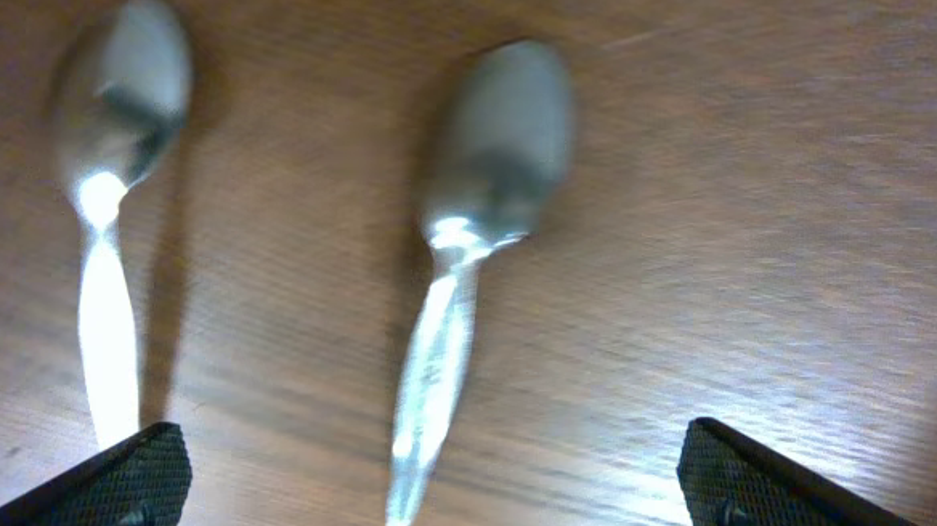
Q1. Estimate how much forward motion is left before the fingertips come level with the spoon at column 506, row 151.
A: 2.3 cm B: 4.0 cm C: 7.3 cm
A1. B

Q2. What planar move lines the claw up with the spoon at column 506, row 151, no forward motion?
A: right: 1.5 cm / down: 4.5 cm B: right: 1.5 cm / up: 4.5 cm
A2. B

